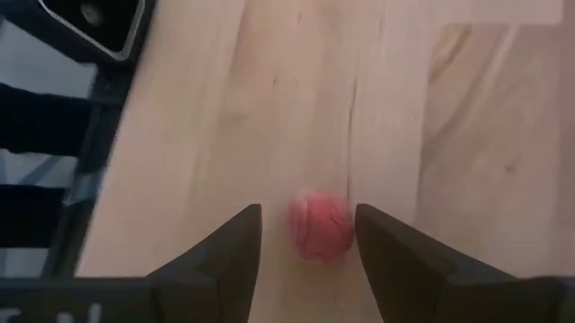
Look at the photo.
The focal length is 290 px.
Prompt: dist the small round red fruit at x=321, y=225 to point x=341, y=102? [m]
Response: About 0.056 metres

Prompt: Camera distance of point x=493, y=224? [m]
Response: About 0.104 metres

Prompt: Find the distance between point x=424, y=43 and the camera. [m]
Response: About 0.126 metres

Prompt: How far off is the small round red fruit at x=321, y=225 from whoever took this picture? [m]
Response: About 0.106 metres

